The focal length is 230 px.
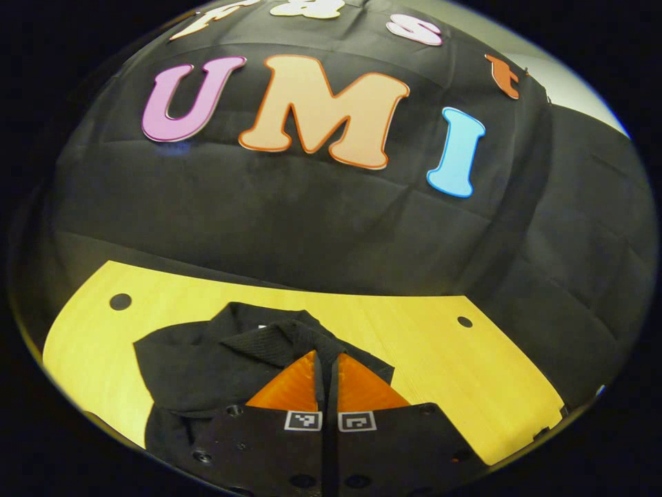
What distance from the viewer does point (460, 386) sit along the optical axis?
10.79 inches

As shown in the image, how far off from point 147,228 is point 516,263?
3.316 ft

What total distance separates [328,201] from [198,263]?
1.187 ft

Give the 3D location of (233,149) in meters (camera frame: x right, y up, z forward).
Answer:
(-0.212, 0.245, 0.397)

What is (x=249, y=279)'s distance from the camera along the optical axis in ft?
1.69

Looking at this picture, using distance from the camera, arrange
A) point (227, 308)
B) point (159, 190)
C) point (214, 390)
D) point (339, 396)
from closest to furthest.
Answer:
point (339, 396) → point (214, 390) → point (227, 308) → point (159, 190)

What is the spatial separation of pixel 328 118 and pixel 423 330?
58.2 cm

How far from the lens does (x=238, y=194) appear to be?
43.9 cm

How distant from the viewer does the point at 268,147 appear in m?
0.41

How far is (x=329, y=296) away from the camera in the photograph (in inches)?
19.88

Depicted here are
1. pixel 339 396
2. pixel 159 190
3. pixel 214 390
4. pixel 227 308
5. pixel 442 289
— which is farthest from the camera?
pixel 442 289

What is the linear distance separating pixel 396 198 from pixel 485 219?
31.2 centimetres

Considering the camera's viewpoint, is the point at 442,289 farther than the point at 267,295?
Yes

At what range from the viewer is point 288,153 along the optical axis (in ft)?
1.38

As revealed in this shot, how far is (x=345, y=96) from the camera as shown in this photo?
36.6 cm

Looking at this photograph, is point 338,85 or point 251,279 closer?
point 338,85

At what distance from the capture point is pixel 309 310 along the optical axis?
0.43 metres

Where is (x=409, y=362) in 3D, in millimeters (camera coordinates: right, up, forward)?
(148, -242, 342)

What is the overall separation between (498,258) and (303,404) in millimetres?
649

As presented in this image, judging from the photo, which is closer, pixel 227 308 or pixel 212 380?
pixel 212 380

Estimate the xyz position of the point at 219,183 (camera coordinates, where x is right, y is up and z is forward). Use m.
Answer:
(-0.247, 0.165, 0.421)

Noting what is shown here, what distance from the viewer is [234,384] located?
0.20 meters

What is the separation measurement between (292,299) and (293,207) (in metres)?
0.23
